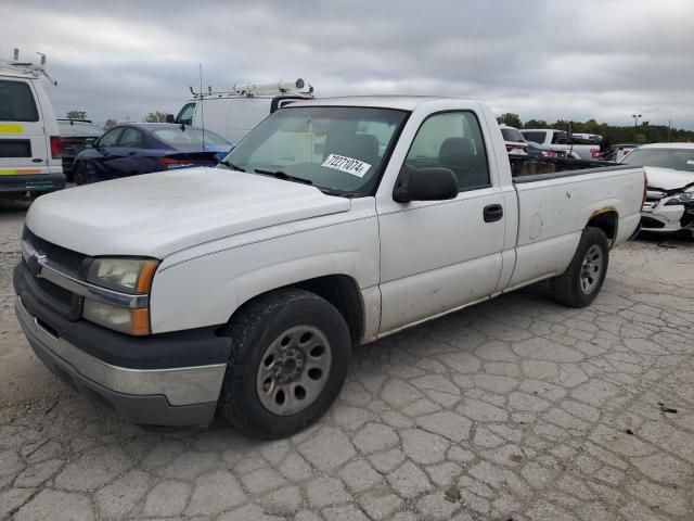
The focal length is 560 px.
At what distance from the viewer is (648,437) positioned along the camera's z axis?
319 centimetres

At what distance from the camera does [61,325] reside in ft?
8.84

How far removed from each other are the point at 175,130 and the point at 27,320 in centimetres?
688

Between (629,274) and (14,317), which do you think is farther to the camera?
(629,274)

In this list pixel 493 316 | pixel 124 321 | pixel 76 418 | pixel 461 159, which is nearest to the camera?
pixel 124 321

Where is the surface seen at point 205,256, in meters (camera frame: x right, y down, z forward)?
(-0.64, -0.02, 2.53)

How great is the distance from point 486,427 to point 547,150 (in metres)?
17.6

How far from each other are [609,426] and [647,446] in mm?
232

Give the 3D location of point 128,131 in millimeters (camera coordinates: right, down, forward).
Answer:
(-3759, -2211, 9617)

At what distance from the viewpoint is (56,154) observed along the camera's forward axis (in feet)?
28.4

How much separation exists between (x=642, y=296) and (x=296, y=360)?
14.3ft

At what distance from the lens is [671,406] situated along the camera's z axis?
3.55m

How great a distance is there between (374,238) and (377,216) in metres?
0.13

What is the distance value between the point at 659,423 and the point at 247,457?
243cm

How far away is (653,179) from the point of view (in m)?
9.05

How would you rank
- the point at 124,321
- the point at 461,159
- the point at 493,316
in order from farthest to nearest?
the point at 493,316, the point at 461,159, the point at 124,321

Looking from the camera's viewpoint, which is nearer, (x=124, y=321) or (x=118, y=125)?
(x=124, y=321)

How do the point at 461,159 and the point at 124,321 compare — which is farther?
the point at 461,159

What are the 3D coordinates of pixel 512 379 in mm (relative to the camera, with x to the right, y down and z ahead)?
(1136, 816, 3840)

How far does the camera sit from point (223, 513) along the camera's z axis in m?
2.48

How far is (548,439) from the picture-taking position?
3133 millimetres

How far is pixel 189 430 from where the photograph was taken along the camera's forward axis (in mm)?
2797

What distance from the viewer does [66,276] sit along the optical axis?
105 inches
